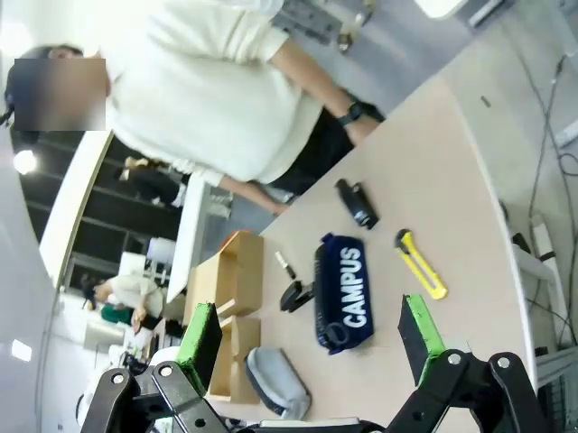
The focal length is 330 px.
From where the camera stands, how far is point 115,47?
2.194ft

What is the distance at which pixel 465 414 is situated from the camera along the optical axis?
13.30 inches

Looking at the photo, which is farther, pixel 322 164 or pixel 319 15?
pixel 319 15

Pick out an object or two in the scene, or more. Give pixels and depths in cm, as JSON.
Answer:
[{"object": "grey case", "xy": [278, 383], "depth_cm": 65.9}, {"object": "knife", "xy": [421, 264], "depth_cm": 48.1}, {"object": "navy pouch", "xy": [343, 293], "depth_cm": 56.1}]

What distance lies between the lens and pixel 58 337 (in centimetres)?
392.4

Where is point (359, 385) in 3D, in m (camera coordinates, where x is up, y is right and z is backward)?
(-0.287, 0.124, -0.522)

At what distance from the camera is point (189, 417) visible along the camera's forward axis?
0.262 ft

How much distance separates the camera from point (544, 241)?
34.09 inches

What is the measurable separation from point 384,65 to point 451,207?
1.773 metres

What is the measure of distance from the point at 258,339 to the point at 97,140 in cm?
554.6

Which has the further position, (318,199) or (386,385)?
(318,199)

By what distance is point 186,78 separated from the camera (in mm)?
720

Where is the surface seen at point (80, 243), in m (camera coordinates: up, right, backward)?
(-0.329, -3.340, -4.549)

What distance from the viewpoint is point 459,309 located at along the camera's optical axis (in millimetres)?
405

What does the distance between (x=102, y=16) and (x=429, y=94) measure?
3682 millimetres

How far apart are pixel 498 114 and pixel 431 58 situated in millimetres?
596

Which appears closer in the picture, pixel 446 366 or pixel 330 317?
pixel 446 366

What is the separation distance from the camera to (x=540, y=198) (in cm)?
93.5
